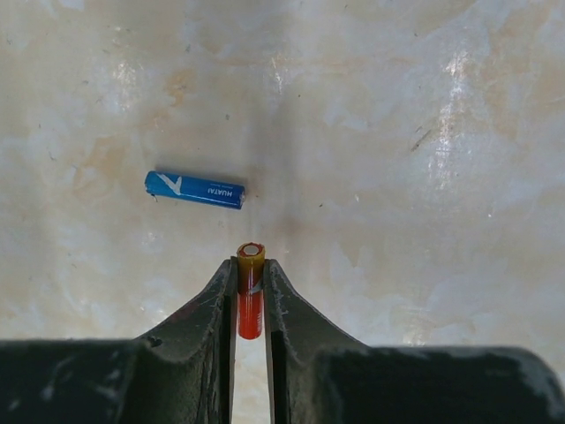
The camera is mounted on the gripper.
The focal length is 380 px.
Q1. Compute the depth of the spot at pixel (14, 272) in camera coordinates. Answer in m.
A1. approx. 0.20 m

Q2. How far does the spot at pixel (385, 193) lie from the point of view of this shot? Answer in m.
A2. approx. 0.16 m

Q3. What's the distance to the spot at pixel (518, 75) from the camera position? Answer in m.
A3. approx. 0.14 m

